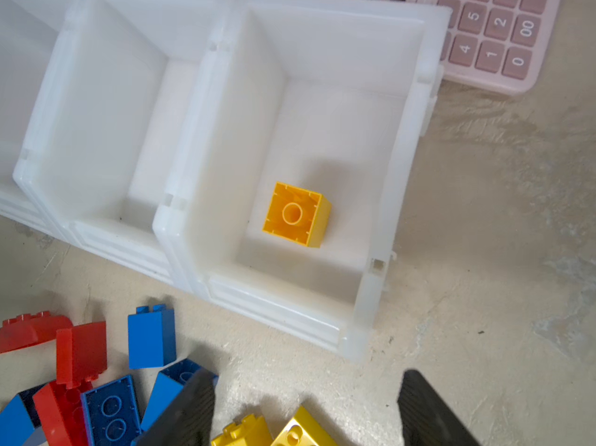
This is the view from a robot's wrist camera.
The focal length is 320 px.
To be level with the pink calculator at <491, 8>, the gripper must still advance 7.1in.
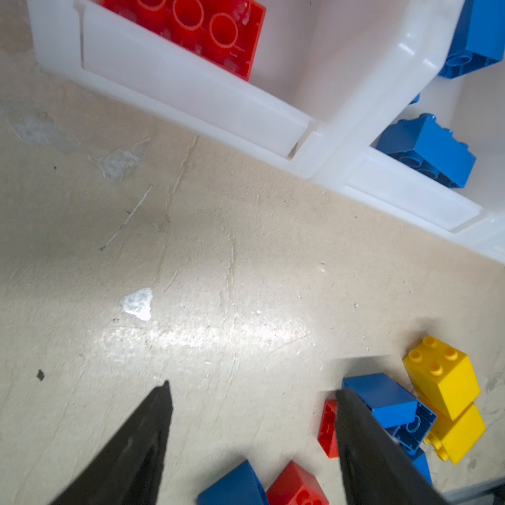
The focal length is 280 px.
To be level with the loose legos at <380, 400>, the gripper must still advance 2.5in.
